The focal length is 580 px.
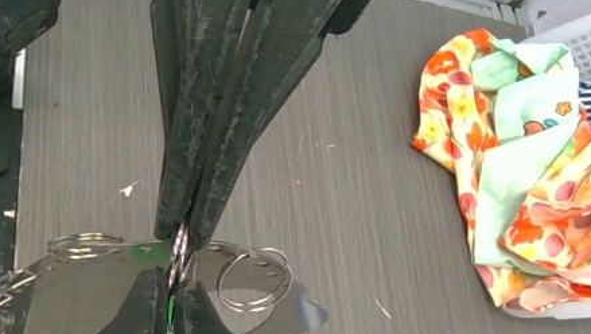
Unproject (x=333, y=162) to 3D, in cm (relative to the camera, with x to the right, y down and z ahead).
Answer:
(3.9, -0.4, 67.1)

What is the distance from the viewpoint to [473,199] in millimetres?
728

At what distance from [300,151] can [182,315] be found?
0.549m

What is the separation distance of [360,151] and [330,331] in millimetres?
216

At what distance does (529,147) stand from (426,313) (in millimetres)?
232

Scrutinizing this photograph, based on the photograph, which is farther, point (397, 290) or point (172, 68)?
point (397, 290)

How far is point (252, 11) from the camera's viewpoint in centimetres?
13.3

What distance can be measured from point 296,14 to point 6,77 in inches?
17.50

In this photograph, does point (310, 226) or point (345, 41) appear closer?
point (310, 226)

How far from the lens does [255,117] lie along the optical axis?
0.135 metres

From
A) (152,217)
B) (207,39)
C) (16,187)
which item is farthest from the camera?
(152,217)

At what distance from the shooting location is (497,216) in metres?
0.716

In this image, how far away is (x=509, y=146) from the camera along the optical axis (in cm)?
73.7

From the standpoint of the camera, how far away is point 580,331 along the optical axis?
0.760 metres

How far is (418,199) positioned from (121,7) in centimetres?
39.7

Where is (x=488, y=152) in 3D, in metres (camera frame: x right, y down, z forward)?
(0.219, -0.014, 0.735)

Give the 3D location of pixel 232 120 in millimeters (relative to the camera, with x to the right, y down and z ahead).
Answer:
(-15, -10, 134)

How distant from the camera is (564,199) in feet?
2.301

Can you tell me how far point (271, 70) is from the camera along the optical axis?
13.1 centimetres

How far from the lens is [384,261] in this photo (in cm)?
65.3

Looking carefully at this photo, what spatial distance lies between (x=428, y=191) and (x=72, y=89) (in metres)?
0.424

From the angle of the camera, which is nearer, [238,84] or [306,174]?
[238,84]

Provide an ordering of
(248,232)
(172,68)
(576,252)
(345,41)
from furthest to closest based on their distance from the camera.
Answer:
(345,41) > (576,252) > (248,232) > (172,68)
